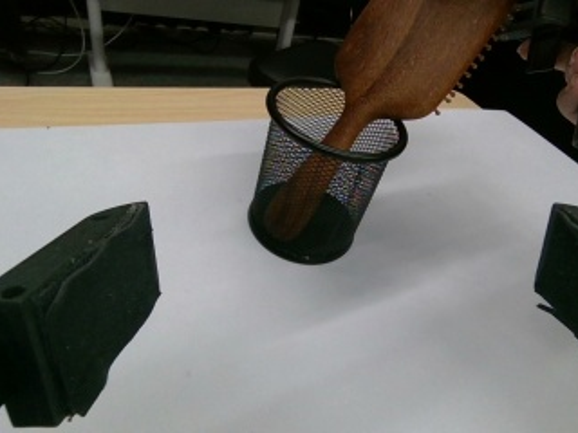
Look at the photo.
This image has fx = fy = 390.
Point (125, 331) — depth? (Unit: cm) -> 7.7 centimeters
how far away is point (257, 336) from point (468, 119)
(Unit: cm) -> 44.0 centimeters
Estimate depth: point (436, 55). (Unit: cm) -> 21.9 centimeters
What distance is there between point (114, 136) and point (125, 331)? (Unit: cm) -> 28.7 centimeters
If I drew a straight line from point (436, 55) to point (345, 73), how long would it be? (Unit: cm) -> 5.4 centimeters
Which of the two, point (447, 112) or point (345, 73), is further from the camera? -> point (447, 112)
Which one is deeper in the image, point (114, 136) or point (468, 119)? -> point (468, 119)
